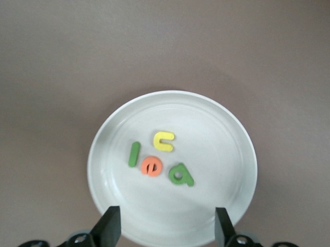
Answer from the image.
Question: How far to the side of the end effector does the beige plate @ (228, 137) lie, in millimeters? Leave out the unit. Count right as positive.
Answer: 65

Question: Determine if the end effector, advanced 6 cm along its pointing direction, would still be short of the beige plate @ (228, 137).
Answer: yes

